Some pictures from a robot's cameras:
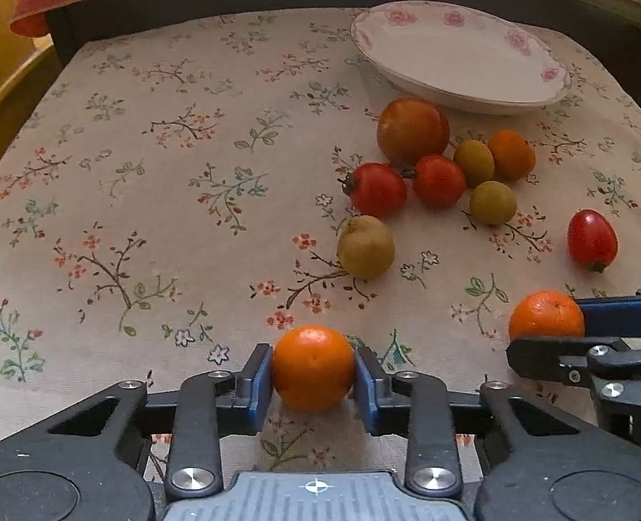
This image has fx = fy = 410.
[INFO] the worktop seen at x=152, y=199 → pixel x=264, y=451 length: 6.1 in
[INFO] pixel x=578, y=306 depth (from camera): 6.2 in
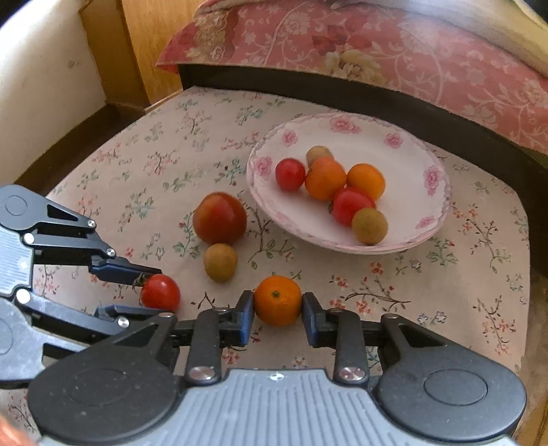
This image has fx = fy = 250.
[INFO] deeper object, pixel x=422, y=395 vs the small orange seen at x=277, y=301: the small orange seen at x=277, y=301
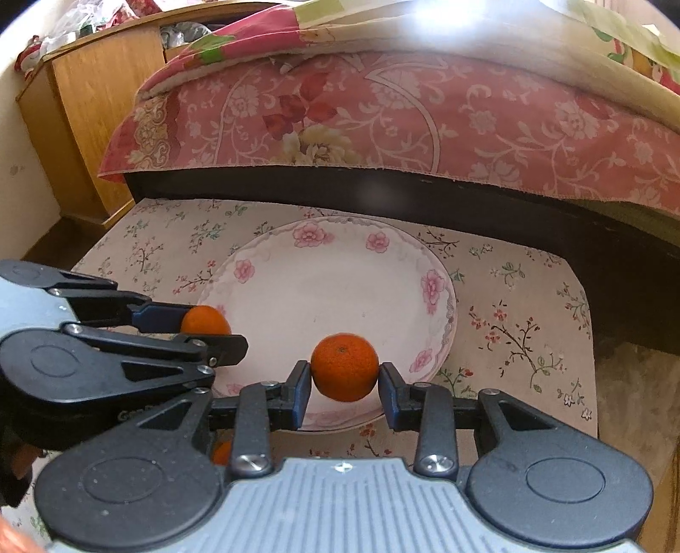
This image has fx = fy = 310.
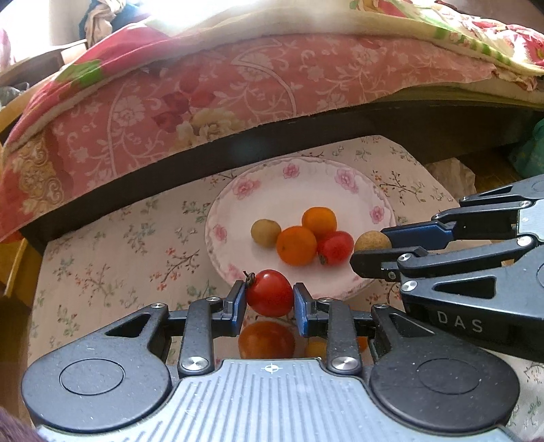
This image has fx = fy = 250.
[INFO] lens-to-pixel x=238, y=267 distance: 9.1 in
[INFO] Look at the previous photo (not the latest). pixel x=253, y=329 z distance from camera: 9.2 in
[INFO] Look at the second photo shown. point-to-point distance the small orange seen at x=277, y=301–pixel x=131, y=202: 8.4 in
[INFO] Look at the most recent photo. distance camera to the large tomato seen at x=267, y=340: 6.6 in
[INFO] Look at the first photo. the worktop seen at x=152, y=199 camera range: 8.8 in
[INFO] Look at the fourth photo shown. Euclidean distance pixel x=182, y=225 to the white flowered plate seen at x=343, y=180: 7.7 in
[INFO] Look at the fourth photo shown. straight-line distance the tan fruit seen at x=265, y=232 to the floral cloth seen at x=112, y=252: 7.9 in
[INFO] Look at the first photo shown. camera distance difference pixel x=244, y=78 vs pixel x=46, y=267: 4.3 in
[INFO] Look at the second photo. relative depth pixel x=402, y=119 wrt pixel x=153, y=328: 7.5 in
